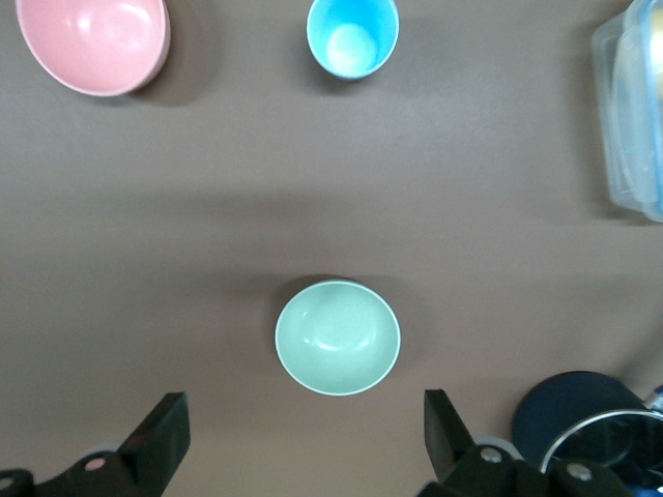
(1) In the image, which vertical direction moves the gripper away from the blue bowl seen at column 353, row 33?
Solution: Down.
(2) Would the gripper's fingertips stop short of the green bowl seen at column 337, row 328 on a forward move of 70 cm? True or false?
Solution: False.
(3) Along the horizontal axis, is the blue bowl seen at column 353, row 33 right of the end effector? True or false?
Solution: True.
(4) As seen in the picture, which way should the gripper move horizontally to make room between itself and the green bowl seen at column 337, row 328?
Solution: Left.
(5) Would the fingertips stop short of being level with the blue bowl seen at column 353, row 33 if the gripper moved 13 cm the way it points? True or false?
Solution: True.
